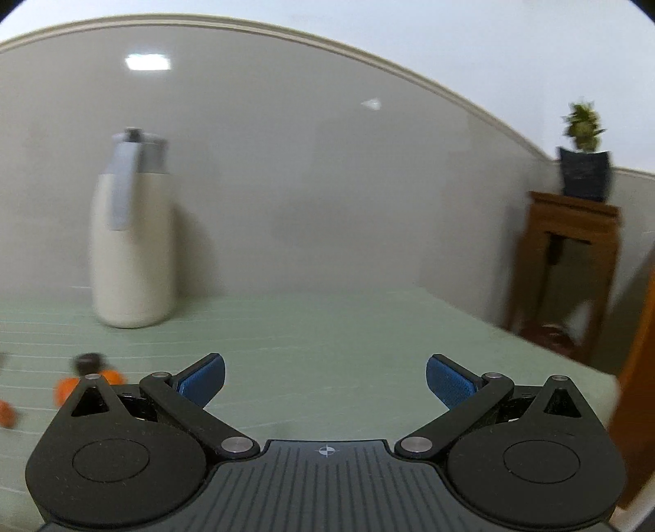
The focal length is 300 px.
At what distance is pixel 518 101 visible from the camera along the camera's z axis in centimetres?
83.3

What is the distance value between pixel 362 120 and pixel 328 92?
0.094m

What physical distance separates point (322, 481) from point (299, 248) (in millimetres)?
559

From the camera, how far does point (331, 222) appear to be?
61.3 centimetres

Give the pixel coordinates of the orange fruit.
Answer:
(68, 389)

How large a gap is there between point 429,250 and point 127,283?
26.40 inches

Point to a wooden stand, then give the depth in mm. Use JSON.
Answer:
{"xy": [569, 266], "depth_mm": 945}

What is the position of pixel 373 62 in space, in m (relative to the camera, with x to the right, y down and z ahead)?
(0.107, -0.494, 0.561)

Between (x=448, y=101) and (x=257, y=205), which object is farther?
(x=448, y=101)

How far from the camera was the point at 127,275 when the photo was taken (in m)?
0.332

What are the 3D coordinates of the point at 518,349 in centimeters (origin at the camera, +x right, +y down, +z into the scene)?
(31.1, 11.0, 41.9)

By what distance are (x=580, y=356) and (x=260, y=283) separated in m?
0.922

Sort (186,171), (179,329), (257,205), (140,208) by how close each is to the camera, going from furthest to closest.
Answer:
(257,205) → (186,171) → (179,329) → (140,208)

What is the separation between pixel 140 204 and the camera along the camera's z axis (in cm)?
31.9

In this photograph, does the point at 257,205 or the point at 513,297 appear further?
the point at 513,297

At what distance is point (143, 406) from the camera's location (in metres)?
0.075

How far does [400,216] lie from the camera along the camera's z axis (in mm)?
687

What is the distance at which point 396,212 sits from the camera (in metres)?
0.678

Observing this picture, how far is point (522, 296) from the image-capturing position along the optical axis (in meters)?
0.842
